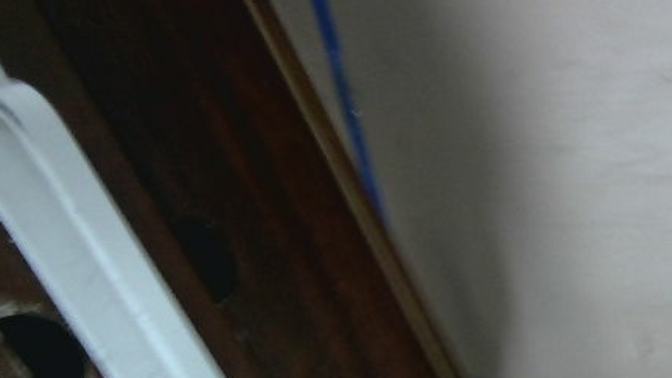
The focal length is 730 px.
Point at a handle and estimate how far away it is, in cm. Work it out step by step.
Location: (5, 133)
Edges: (52, 300), (139, 243)
Span in the image = √((139 − 52)² + (300 − 243)²) = 104 px
Physical span ≈ 3.6 cm
Depth = focal length × physical span ÷ span in the image = 730 × 3.6 ÷ 104 = 25.3 cm
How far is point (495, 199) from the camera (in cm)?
34.9
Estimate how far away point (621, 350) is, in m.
0.35
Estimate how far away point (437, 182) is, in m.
0.36
